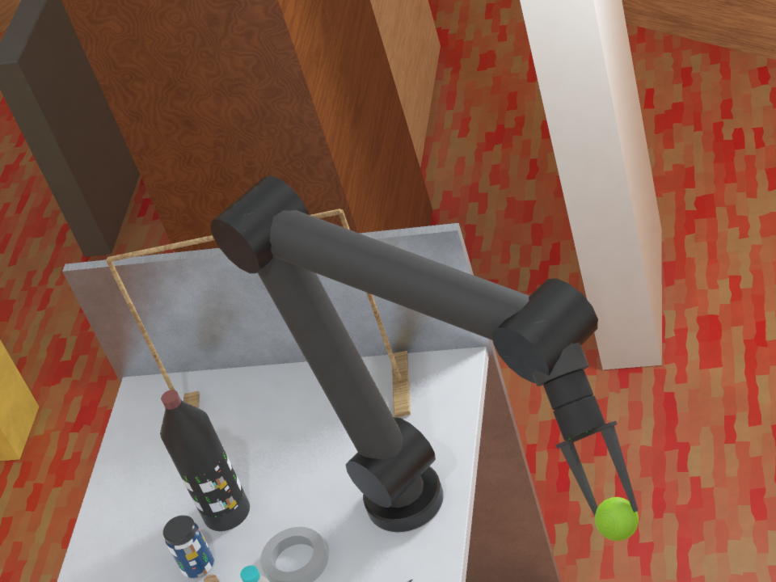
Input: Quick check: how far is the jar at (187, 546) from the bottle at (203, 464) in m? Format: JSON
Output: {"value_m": 0.14}
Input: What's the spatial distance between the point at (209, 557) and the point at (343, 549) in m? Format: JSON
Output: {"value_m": 0.24}
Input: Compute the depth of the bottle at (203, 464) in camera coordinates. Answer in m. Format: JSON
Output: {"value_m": 2.73}
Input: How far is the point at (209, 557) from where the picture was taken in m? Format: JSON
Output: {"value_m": 2.78}
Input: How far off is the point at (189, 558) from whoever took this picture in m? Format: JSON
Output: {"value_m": 2.74}
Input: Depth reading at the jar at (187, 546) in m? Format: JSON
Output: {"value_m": 2.73}
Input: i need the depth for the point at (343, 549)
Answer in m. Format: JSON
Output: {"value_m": 2.75}
